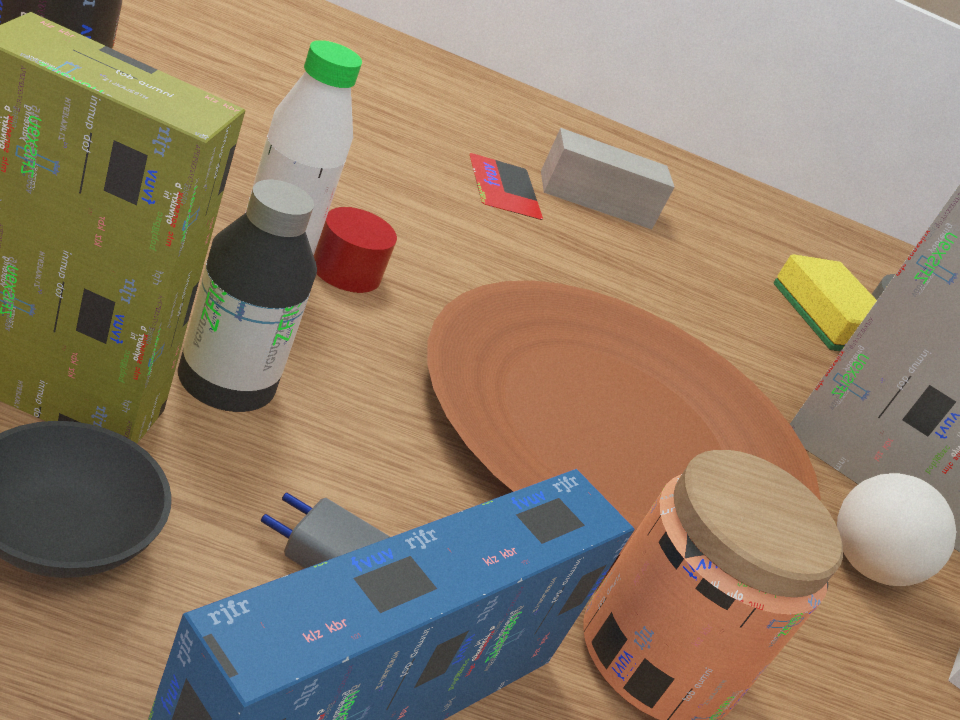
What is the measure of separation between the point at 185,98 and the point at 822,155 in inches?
32.98

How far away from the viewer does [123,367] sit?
1.592 feet

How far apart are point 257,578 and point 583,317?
0.343 metres

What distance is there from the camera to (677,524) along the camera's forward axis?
474 mm

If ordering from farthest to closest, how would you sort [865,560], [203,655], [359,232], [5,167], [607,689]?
[359,232]
[865,560]
[607,689]
[5,167]
[203,655]

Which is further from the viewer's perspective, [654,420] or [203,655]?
[654,420]

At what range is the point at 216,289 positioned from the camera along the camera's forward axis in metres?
0.528

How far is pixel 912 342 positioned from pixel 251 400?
1.357 feet

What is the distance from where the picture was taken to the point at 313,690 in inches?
13.78

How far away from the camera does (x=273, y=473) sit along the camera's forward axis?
542 millimetres

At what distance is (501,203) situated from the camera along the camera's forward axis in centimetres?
87.3

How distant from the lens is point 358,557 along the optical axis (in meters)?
0.387

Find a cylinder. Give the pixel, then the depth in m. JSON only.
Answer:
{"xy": [354, 249], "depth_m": 0.676}

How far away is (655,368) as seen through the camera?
29.42 inches

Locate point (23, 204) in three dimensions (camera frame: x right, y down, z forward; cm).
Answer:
(-19.0, -6.5, 45.1)

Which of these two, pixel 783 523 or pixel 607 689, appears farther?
pixel 607 689

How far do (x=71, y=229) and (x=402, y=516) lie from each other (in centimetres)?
21.2

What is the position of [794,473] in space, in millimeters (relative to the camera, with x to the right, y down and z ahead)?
(201, 72, 690)

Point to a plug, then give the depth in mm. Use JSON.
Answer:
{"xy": [323, 532], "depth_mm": 496}
